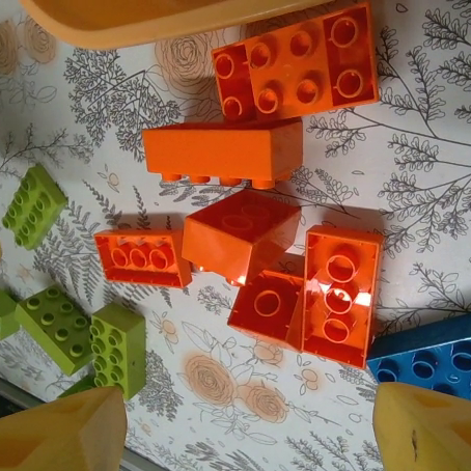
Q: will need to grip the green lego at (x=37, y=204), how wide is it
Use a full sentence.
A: Side to side, the width of the green lego at (x=37, y=204) is about 33 mm.
